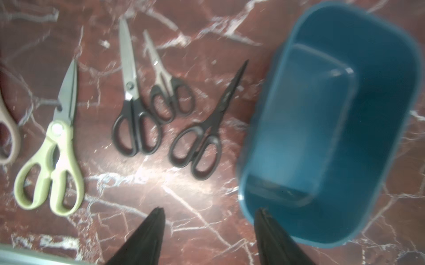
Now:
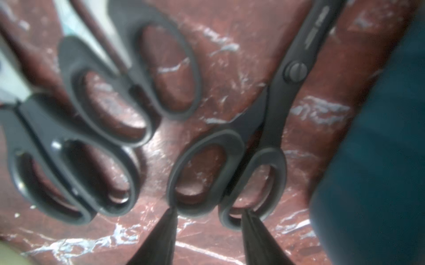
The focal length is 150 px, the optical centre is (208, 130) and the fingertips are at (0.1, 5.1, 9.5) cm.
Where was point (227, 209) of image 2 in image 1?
[194, 166]
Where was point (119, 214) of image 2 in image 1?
[148, 153]
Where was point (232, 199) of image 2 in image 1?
[197, 161]
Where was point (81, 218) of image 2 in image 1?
[131, 153]
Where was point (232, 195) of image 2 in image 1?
[197, 157]
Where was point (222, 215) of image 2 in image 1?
[191, 169]
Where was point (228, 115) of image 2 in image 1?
[202, 119]
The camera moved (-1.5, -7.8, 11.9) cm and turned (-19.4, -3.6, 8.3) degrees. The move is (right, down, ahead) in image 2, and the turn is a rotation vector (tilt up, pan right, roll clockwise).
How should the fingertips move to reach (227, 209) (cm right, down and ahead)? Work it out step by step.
In image 1: (194, 166)
Lens distortion: small
With the camera's turn undone = (194, 166) rotated by (19.4, 3.6, -8.3) degrees = (205, 116)
Shift in y = 116 - 209 = -93 px
Pixels from centre = 116 - 130 = -14 px
Depth = (focal length × move down - pixels from centre × move ahead) / shift = (150 × (-7.8) - (-14) × 11.9) / (-93) = (-1170 - (-166.6)) / (-93) = -1003.4 / (-93) = 10.8 cm
Right of the camera ≈ 1.4 cm
Down from the camera ≈ 5.4 cm
Offset = (right, down, depth) - fingertips = (1.4, 5.4, 10.8) - (0.1, 5.1, 9.5) = (1.3, 0.3, 1.3) cm
Between the fingers? maybe
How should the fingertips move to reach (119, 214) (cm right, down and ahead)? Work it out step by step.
In image 1: (148, 153)
Lens distortion: small
With the camera's turn undone = (148, 153) rotated by (19.4, 3.6, -8.3) degrees = (159, 110)
Shift in y = 110 - 214 = -104 px
Pixels from centre = 110 - 130 = -20 px
Depth = (focal length × move down - pixels from centre × move ahead) / shift = (150 × (-7.8) - (-20) × 11.9) / (-104) = (-1170 - (-238)) / (-104) = -932 / (-104) = 9.0 cm
Right of the camera ≈ -5.4 cm
Down from the camera ≈ 4.7 cm
Offset = (right, down, depth) - fingertips = (-5.4, 4.7, 9.0) - (0.1, 5.1, 9.5) = (-5.5, -0.4, -0.5) cm
Between the fingers? no
